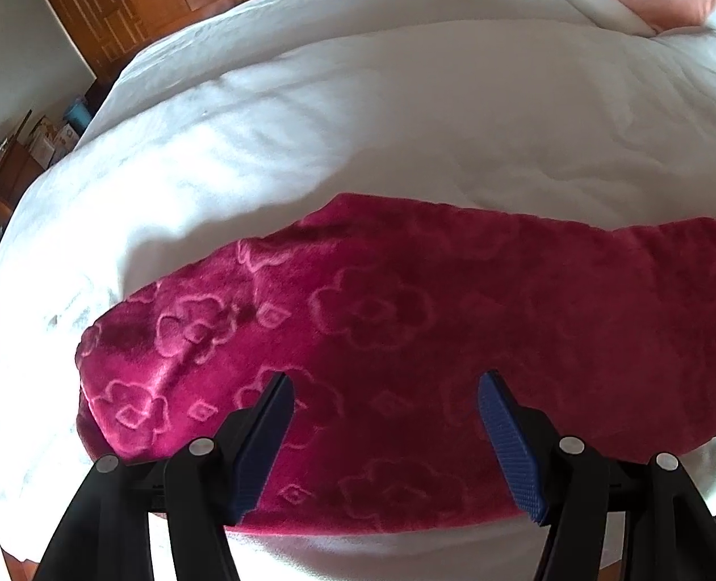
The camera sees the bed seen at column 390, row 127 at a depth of 343 mm.
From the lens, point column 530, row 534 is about 198 mm away.
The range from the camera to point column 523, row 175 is 304 mm.
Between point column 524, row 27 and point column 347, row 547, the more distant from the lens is point column 524, row 27.
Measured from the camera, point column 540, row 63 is 351 mm away.
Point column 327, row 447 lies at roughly 231 mm from the camera.
